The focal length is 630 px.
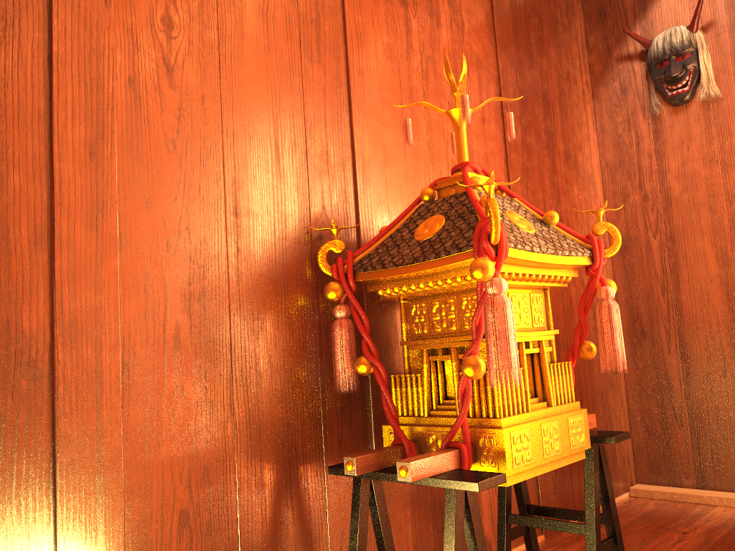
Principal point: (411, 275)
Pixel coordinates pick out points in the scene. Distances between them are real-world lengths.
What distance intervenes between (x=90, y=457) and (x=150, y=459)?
125 mm

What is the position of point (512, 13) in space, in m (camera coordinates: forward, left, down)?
(2.65, -0.42, -1.09)

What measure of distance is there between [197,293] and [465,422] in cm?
67

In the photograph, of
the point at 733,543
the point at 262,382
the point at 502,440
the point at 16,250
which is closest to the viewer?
the point at 16,250

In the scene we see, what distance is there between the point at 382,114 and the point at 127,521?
1.31 metres

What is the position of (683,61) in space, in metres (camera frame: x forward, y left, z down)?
(2.77, -1.19, -0.94)

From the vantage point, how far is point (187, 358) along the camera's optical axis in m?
1.41

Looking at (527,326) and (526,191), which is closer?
(527,326)

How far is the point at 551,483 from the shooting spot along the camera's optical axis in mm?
2377

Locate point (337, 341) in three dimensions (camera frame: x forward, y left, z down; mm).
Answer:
(1639, 192, 170)

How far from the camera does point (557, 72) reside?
2.88 meters

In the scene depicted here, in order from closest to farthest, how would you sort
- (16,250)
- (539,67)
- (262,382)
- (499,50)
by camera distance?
(16,250), (262,382), (499,50), (539,67)

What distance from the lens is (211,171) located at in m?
1.51

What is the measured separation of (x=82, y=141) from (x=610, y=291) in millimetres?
1299

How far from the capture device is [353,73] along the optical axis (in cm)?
190

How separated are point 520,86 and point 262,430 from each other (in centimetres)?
179

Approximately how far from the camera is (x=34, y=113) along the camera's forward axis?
1.24 m

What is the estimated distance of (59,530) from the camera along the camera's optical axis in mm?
1170

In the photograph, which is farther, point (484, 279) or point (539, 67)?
point (539, 67)

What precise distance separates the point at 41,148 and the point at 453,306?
944mm

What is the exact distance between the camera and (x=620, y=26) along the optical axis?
3034 mm

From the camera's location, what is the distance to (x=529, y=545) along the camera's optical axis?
1959 mm
